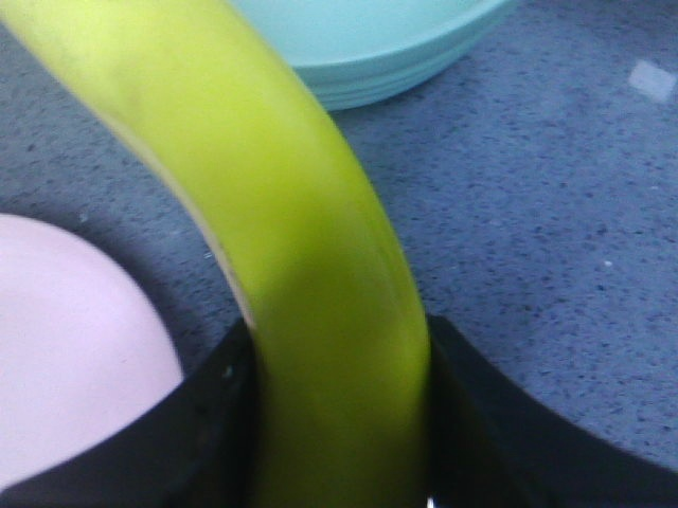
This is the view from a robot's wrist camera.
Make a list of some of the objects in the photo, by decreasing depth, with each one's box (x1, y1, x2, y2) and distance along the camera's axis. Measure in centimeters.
- pink plate: [0, 214, 181, 490]; 22.1 cm
- turquoise bowl: [231, 0, 516, 110]; 16.5 cm

